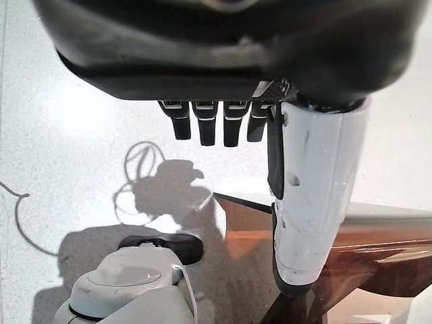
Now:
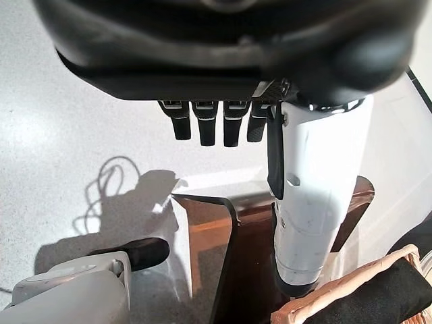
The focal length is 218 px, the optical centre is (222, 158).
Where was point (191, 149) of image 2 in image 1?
[240, 149]
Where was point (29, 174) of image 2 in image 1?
[85, 148]
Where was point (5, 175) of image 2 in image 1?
[63, 145]
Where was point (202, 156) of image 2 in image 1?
[251, 159]
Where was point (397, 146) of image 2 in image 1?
out of view
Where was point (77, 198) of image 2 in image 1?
[124, 180]
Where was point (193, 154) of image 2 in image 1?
[241, 155]
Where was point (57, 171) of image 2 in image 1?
[110, 150]
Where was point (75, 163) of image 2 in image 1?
[127, 145]
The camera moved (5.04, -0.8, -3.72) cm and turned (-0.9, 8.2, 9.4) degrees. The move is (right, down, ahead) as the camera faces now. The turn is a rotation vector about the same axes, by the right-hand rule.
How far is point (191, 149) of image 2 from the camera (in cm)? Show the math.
Match in image 1: (240, 149)
Lens distortion: small
With the camera's turn undone = (240, 149) rotated by (0.9, -8.2, -9.4) degrees = (207, 145)
Parallax in x = 207 - 191 = 16 px
Pixels from centre = 207 - 222 = -15 px
Depth = (focal length * move right - pixels from centre * move ahead) / parallax = (218 * 5.04 - (-15) * (-3.72)) / 16 = (1098.72 - 55.8) / 16 = 1042.92 / 16 = 65.2 cm
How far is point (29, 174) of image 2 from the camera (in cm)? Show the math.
Match in image 1: (85, 148)
Lens distortion: small
With the camera's turn undone = (85, 148) rotated by (0.9, -8.2, -9.4) degrees = (37, 171)
Parallax in x = 37 - 29 = 8 px, too small to triangulate
Estimated depth ≈ 47.4 cm
